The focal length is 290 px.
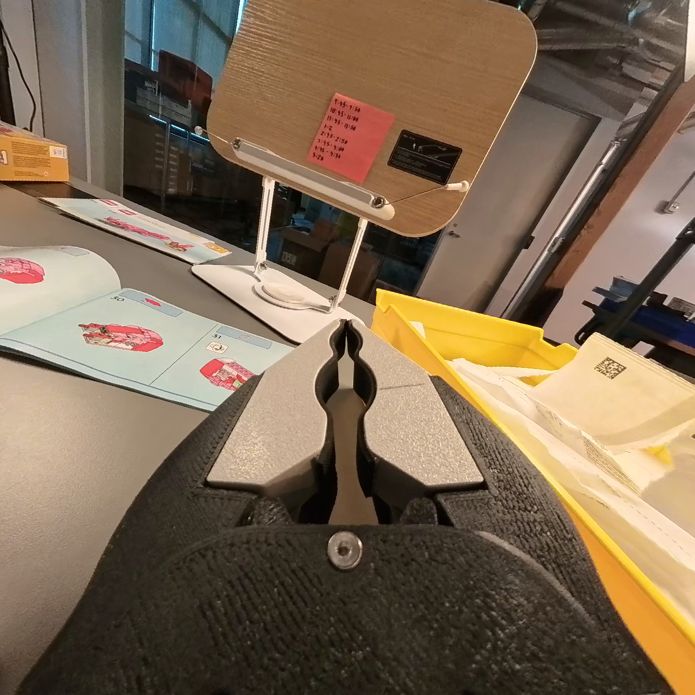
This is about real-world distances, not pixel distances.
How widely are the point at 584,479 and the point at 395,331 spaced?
0.444 feet

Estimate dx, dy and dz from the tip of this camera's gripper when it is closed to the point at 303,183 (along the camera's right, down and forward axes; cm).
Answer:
(-5.1, -17.6, 18.5)

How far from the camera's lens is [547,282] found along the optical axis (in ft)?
7.87

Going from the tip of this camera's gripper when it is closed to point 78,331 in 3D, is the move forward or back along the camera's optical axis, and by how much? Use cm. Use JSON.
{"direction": "forward", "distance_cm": 6.8}

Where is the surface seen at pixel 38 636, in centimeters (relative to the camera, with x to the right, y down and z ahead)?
(-10.5, 9.8, 9.9)

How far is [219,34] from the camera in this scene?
12.257 feet

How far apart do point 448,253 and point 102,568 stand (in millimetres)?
4151

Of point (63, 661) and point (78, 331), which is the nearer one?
point (63, 661)

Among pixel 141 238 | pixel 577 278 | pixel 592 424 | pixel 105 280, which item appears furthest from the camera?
pixel 577 278

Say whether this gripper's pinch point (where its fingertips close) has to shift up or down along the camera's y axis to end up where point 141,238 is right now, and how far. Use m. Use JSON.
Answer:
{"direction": "up", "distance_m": 0.144}

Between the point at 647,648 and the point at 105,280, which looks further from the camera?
the point at 105,280

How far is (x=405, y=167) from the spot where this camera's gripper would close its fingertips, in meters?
0.26

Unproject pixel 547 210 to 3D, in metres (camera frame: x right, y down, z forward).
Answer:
(2.331, -1.594, 3.392)

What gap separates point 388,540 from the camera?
5.1cm

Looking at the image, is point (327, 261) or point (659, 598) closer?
point (659, 598)

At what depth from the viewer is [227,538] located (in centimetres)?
5.2

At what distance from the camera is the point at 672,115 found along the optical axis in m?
1.90

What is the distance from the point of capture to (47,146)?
1.569 ft

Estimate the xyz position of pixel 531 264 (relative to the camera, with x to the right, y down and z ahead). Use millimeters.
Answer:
(2338, -1057, 3712)

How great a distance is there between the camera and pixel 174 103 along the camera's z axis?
3.00 m

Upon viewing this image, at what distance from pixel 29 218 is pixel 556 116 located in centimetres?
437.6

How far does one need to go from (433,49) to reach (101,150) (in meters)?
3.71

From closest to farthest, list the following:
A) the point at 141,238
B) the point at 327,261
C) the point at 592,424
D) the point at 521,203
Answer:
the point at 592,424 → the point at 141,238 → the point at 327,261 → the point at 521,203

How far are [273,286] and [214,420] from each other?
369mm

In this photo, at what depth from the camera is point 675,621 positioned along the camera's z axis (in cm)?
7.0

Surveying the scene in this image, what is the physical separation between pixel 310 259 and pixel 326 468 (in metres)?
3.03

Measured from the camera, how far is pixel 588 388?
0.626ft
